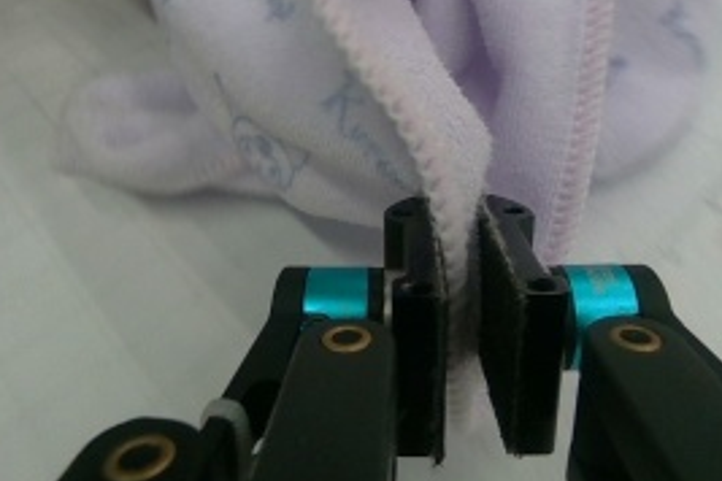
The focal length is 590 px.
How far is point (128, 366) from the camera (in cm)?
14.4
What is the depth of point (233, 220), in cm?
17.2
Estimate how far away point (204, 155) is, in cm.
17.6
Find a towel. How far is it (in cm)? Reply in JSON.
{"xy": [401, 31], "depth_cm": 10.2}
